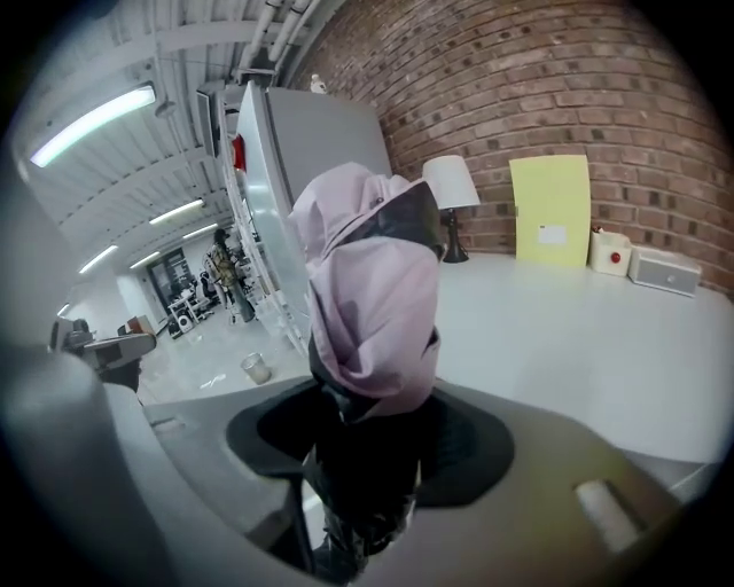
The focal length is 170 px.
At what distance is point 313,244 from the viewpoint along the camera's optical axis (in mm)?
93

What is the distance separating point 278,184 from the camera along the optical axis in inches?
16.22

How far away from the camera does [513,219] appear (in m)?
0.48

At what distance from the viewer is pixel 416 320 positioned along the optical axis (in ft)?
0.23

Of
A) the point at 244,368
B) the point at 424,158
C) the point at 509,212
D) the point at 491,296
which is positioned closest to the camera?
the point at 491,296

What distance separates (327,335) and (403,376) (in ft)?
0.12

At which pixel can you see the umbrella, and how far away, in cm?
(373, 299), 7.2 cm

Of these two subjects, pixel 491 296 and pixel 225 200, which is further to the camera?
pixel 225 200

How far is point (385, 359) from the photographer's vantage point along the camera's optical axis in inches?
2.60

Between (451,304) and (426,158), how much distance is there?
65.4 centimetres

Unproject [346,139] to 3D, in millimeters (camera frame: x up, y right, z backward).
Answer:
(585, -78, -524)

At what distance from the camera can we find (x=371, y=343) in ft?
0.23

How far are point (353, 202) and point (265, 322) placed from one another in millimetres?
1692

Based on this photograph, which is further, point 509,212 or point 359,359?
point 509,212

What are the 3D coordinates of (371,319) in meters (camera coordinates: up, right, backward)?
(-0.011, 0.001, -0.071)

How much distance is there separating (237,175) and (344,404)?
45.74 inches

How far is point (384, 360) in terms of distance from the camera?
0.07m

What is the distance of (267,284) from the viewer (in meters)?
0.92
